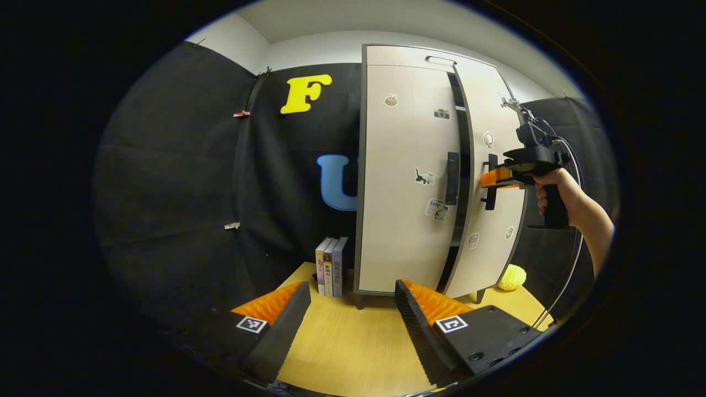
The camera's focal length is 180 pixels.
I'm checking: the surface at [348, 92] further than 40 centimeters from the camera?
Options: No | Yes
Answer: Yes
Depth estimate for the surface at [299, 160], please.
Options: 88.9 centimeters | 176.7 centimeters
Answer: 88.9 centimeters
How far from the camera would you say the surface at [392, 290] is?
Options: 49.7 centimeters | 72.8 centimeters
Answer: 49.7 centimeters
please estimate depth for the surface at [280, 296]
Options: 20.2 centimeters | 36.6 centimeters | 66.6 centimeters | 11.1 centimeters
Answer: 11.1 centimeters
